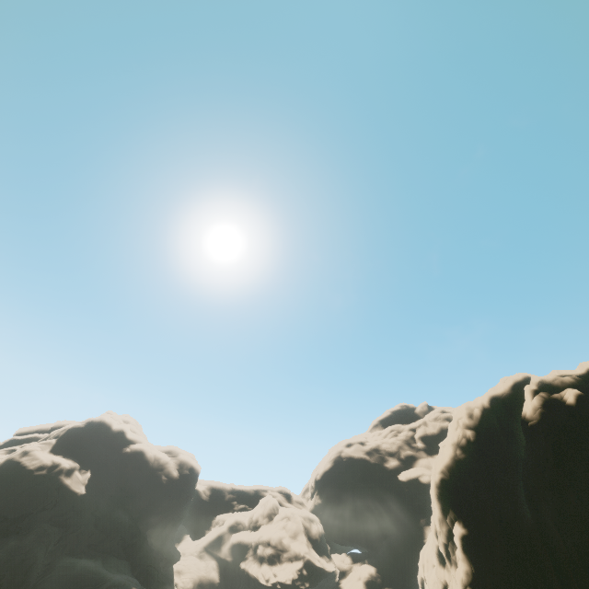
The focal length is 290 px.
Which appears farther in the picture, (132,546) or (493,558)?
(132,546)

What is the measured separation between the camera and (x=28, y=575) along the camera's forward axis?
134ft

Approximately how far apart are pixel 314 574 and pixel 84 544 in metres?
46.8

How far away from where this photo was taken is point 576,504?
75.2ft

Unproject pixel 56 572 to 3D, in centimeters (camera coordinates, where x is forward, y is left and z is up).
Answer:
(4378, 3537, -4139)

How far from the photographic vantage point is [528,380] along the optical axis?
97.8 feet

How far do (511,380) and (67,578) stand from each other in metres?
66.4

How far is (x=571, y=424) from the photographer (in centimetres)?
2428

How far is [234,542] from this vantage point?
7981 centimetres

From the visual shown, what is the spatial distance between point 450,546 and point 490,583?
163 inches

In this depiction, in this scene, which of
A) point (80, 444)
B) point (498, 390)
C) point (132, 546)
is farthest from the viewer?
point (80, 444)

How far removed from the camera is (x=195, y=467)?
75125 millimetres

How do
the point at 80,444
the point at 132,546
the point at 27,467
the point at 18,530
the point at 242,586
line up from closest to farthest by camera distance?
the point at 18,530, the point at 27,467, the point at 132,546, the point at 80,444, the point at 242,586

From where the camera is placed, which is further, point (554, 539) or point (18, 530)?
point (18, 530)

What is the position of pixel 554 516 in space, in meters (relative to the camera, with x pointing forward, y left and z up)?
(23.53, -20.77, -17.76)

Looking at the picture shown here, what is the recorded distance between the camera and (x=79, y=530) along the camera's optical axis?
5084cm

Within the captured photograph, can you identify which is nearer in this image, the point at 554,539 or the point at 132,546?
the point at 554,539

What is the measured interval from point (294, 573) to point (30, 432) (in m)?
72.0

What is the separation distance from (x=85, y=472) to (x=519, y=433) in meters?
70.3

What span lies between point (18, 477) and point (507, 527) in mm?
68553

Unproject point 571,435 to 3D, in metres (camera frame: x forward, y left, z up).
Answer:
(23.56, -22.20, -11.30)

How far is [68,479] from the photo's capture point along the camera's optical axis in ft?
169

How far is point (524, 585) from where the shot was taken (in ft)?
76.2
